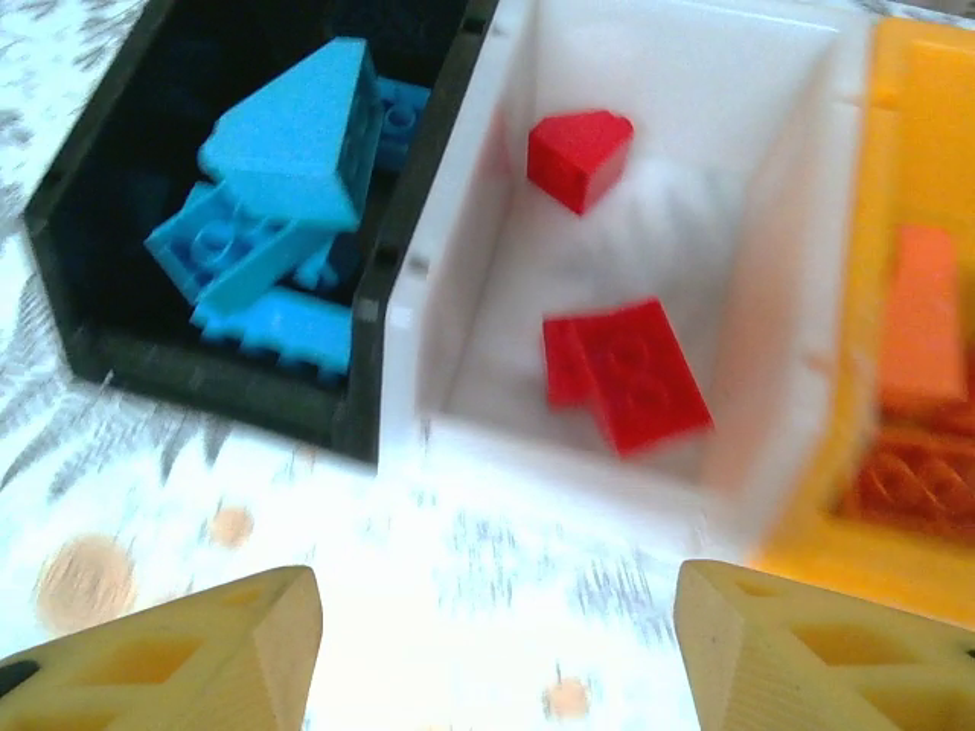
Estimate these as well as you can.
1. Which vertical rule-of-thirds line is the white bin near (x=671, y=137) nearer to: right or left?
Right.
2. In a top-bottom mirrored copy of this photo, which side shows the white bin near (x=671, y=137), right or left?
Right.
